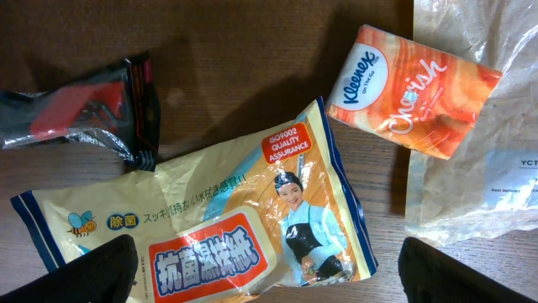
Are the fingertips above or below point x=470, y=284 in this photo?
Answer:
In the photo, the fingertips are above point x=470, y=284.
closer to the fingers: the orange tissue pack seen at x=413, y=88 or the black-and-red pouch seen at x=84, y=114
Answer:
The closer one is the orange tissue pack.
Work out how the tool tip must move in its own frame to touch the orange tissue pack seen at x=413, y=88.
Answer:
Move 3.1 inches to the right, 1.6 inches up and 3.0 inches forward.
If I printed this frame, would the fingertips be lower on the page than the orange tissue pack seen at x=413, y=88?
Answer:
Yes.
